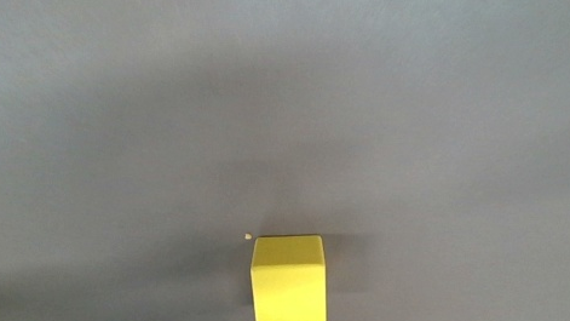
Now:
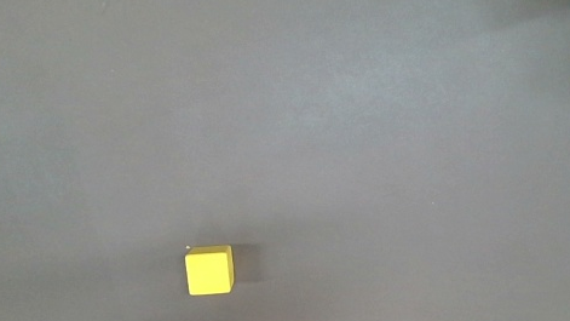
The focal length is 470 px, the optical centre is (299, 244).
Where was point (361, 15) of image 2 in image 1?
out of view
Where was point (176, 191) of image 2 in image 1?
[225, 146]
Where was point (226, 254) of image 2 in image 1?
[318, 272]
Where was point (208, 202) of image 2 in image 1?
[283, 167]
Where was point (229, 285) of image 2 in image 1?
[321, 318]
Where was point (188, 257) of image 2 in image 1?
[252, 273]
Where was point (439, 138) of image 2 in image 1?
out of view
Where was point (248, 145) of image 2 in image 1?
[364, 65]
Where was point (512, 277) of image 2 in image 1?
out of view
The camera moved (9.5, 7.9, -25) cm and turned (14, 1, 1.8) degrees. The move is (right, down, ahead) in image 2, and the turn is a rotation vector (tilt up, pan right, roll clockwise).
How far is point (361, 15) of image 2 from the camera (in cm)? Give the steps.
Match in image 1: out of view, so can't triangulate
Estimated depth ≈ 53.2 cm
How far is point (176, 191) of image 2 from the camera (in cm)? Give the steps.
Match in image 1: (225, 146)
Lens distortion: small
Corrected for the turn = (225, 146) rotated by (-14, -1, -1.8) degrees = (217, 265)
Parallax in y = 265 - 191 = 74 px
Pixels from centre = 265 - 244 = 21 px
Depth = (focal length * move down - pixels from centre * move ahead) / parallax = (470 * 7.9 - 21 * (-25)) / 74 = (3713 - (-525)) / 74 = 4238 / 74 = 57.3 cm
